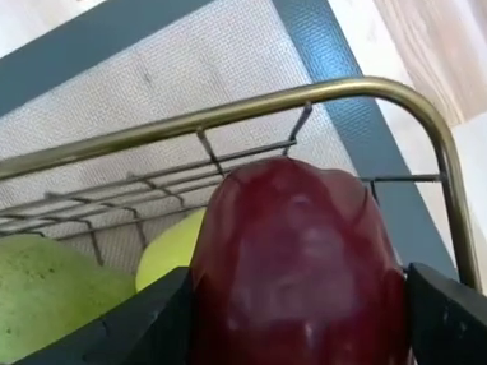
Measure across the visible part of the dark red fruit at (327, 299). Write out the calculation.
Real size ~ 4.9 cm
Endpoints: (195, 299), (404, 299)
Apparent size = 404 - 195 = 209 px
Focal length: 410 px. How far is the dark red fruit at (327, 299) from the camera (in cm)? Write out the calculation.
Distance from the camera = focal length * real size / apparent size = 410 * 4.9 / 209 = 9.6 cm
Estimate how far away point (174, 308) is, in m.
0.087
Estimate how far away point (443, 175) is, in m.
0.097
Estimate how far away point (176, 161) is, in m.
0.220
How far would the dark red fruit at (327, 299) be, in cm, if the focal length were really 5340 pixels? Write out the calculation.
Distance from the camera = focal length * real size / apparent size = 5340 * 4.9 / 209 = 125.2 cm
